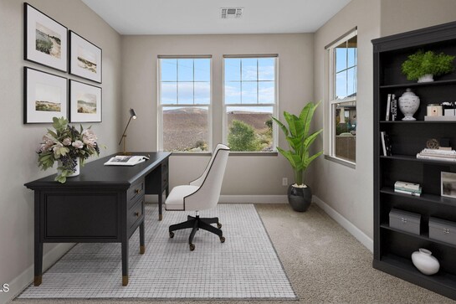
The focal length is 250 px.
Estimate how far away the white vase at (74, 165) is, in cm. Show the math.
Opposite edges: (56, 167), (80, 167)
Real span ~ 19.7 cm
Span in the image = 80 - 56 = 24 px
Depth = focal length * real span / span in the image = 250 * 19.7 / 24 = 205.2 cm
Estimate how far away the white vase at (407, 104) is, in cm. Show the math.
Opposite edges: (409, 88), (409, 120)
Real span ~ 27.1 cm
Span in the image = 120 - 88 = 32 px
Depth = focal length * real span / span in the image = 250 * 27.1 / 32 = 211.7 cm
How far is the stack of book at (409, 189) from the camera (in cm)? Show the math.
Opposite edges: (393, 185), (421, 191)
Real span ~ 24.0 cm
Span in the image = sqrt((421 - 393)**2 + (191 - 185)**2) = 29 px
Depth = focal length * real span / span in the image = 250 * 24.0 / 29 = 206.9 cm
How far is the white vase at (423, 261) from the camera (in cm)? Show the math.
Opposite edges: (416, 250), (435, 274)
Real span ~ 24.2 cm
Span in the image = sqrt((435 - 416)**2 + (274 - 250)**2) = 31 px
Depth = focal length * real span / span in the image = 250 * 24.2 / 31 = 195.2 cm
